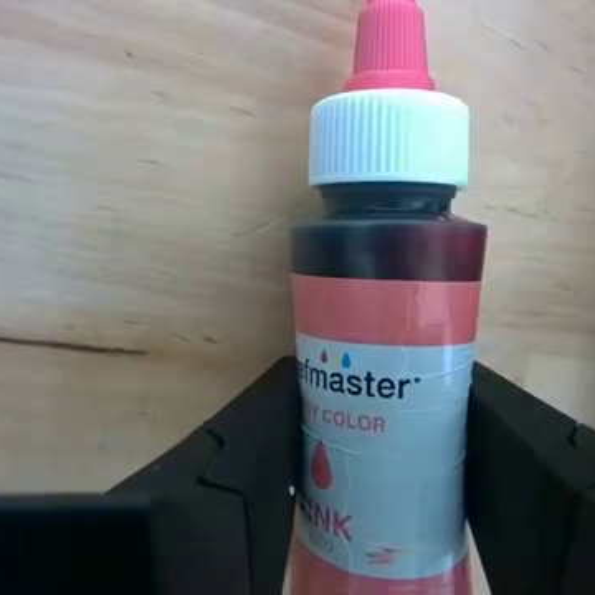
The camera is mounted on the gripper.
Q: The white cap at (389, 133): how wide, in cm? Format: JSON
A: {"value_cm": 1.4}
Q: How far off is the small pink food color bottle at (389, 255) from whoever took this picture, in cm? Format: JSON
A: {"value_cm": 8.3}
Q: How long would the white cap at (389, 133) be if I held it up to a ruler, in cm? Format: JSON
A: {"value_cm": 2.6}
